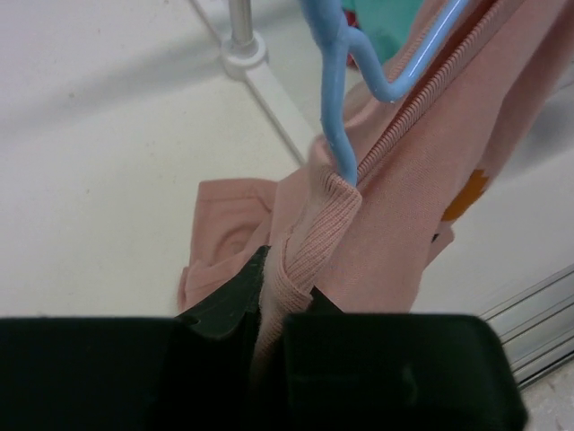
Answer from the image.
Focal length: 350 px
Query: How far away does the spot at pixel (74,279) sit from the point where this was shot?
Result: 38.5 centimeters
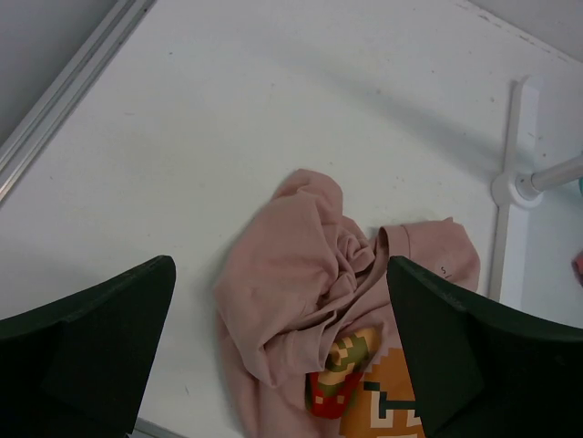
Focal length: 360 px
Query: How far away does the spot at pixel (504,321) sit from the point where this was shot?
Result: 7.7 centimeters
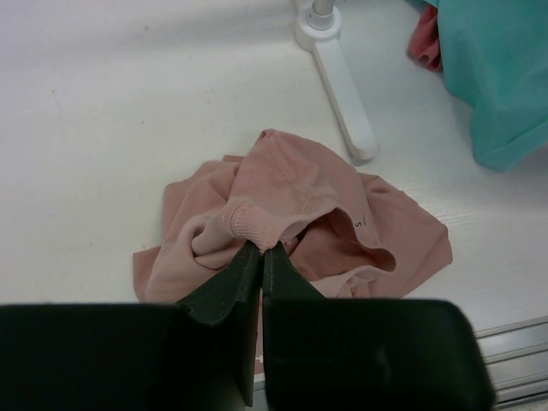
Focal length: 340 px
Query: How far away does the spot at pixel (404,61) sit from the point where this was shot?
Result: 42.8 centimeters
